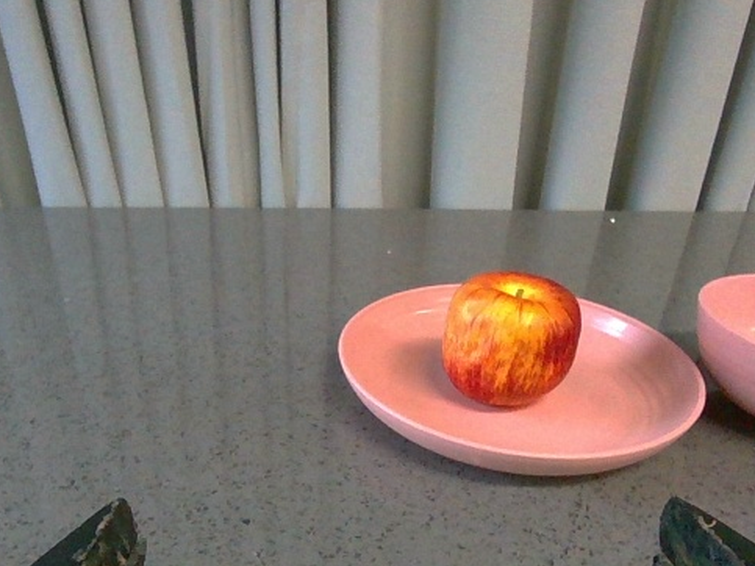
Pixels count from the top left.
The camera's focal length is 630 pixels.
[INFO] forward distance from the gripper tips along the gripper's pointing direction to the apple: 19 centimetres
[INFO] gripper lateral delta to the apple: Right by 8 centimetres
